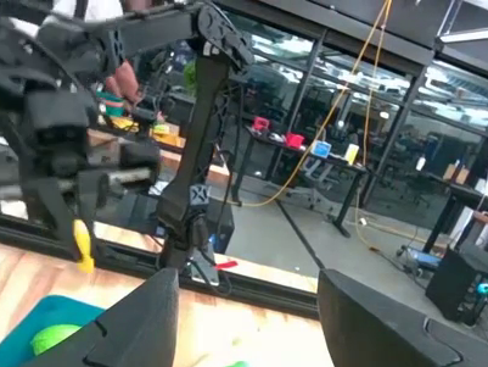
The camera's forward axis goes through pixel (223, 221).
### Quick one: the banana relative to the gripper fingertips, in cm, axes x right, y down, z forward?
(-13.0, -0.1, 23.4)

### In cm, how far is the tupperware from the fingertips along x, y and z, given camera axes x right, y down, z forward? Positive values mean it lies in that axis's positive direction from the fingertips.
(-21.2, 10.5, 31.8)

